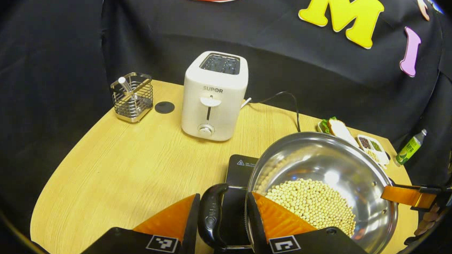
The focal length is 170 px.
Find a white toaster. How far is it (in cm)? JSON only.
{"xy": [215, 85], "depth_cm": 27.7}
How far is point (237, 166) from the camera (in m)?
0.27
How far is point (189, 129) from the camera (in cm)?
34.5
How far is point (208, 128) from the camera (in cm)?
33.1
